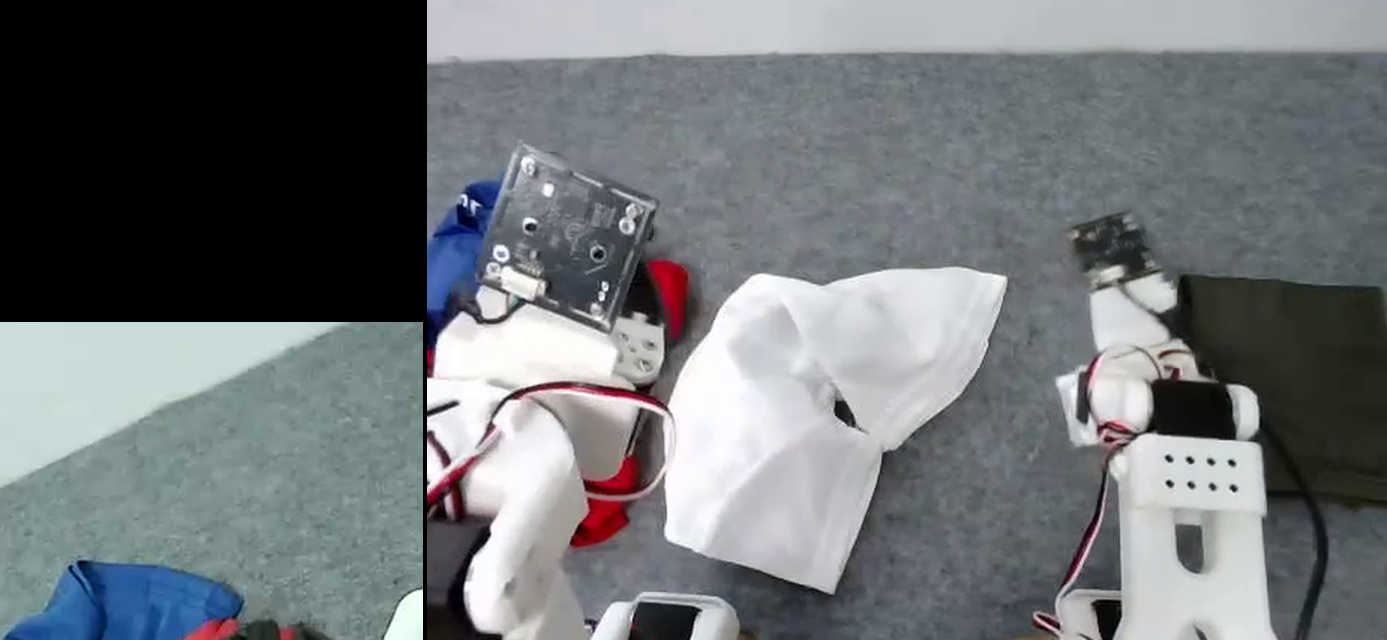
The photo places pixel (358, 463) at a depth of 472 mm.
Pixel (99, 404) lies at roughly 580 mm from the camera.
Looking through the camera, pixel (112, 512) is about 547 mm away.
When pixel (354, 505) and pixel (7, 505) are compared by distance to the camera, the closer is pixel (354, 505).
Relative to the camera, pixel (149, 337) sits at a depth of 542 mm.
